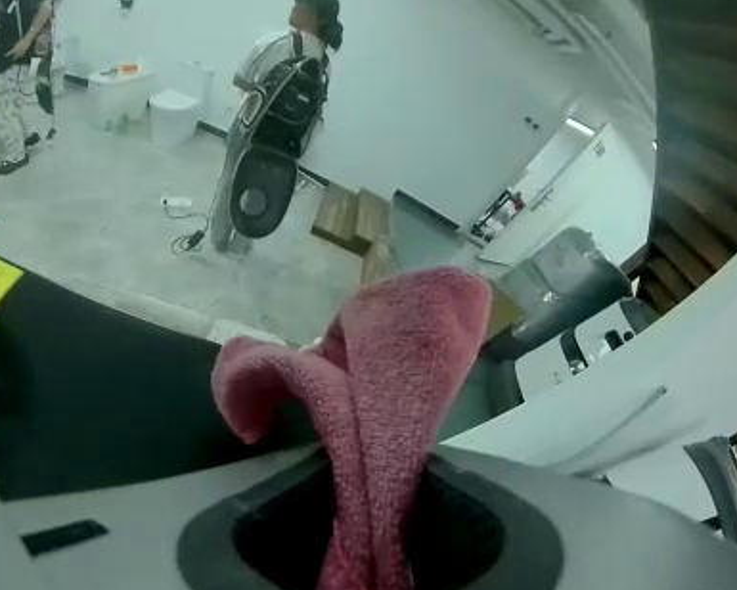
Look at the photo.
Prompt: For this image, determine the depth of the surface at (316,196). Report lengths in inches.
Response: Approx. 117.9 in.

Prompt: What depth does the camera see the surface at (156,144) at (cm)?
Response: Approx. 222.0 cm.

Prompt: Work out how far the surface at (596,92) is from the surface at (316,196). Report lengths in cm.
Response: Approx. 332.5 cm.

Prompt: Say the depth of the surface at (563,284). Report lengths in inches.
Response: Approx. 71.0 in.

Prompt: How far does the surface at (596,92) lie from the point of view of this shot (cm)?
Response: Approx. 227.6 cm.

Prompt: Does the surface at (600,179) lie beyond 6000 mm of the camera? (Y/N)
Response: N.

